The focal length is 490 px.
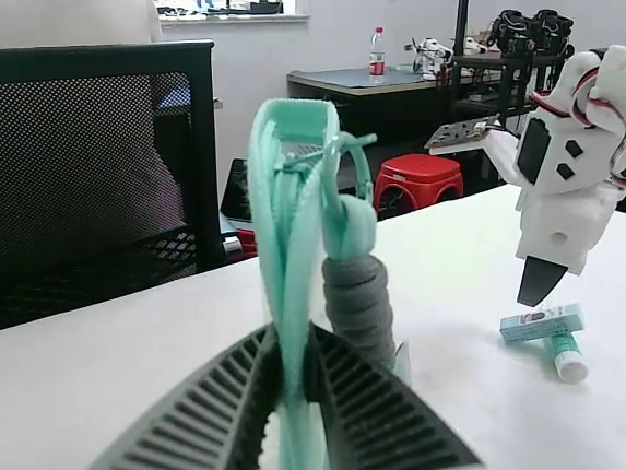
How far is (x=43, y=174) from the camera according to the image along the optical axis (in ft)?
2.055

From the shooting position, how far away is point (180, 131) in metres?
0.681

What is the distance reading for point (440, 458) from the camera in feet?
0.280

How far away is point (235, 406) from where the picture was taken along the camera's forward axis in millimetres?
99

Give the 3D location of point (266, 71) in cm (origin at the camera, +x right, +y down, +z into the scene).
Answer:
(-25.5, -88.7, 268.3)

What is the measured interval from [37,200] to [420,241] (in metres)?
0.487

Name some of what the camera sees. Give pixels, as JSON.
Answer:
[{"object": "pouch", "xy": [287, 214]}, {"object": "grey tag", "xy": [358, 296]}]

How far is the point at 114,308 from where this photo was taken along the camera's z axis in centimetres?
46.6

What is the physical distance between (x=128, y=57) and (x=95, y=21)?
13.8 centimetres

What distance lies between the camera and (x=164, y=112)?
0.656 metres

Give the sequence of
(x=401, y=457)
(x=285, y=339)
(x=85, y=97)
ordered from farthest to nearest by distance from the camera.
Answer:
(x=85, y=97) → (x=285, y=339) → (x=401, y=457)

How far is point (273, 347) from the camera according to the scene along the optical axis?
4.79 inches

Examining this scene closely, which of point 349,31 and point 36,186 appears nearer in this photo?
point 36,186

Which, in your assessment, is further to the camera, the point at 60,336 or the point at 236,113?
the point at 236,113

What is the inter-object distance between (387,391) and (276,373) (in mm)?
30

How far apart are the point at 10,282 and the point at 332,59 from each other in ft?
8.071

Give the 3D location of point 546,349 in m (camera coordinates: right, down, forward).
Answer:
(0.182, 0.089, 0.384)

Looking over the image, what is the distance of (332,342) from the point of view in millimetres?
125
